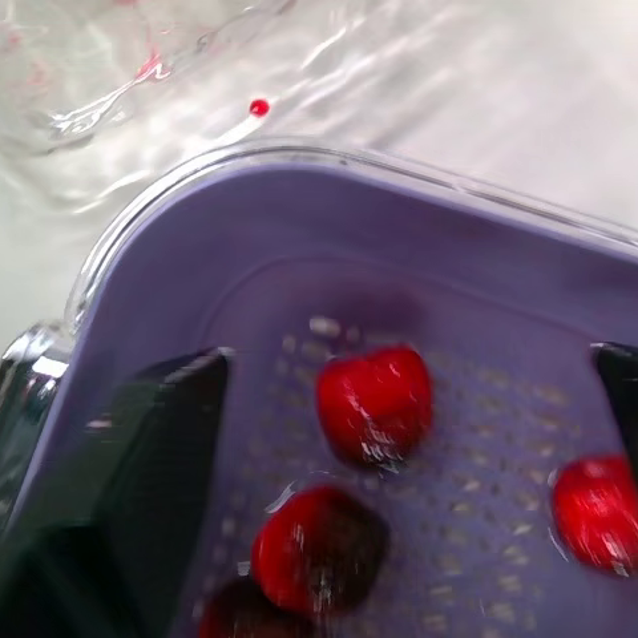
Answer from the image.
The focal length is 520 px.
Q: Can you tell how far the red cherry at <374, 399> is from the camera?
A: ~0.137 metres.
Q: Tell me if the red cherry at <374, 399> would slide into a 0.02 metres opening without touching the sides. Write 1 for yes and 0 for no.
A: 0
